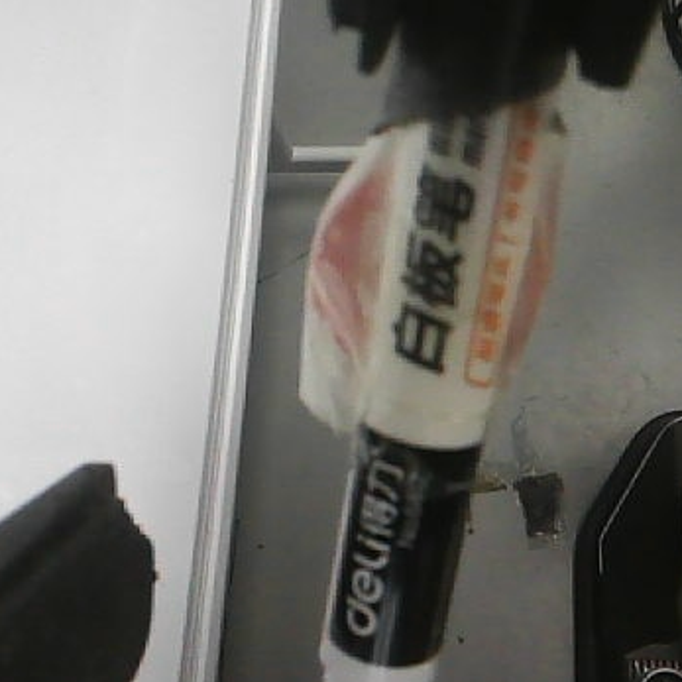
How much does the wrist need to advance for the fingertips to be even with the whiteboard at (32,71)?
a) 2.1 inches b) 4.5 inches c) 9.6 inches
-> c) 9.6 inches
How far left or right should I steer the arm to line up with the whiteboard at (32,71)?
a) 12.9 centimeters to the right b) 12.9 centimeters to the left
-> b) 12.9 centimeters to the left
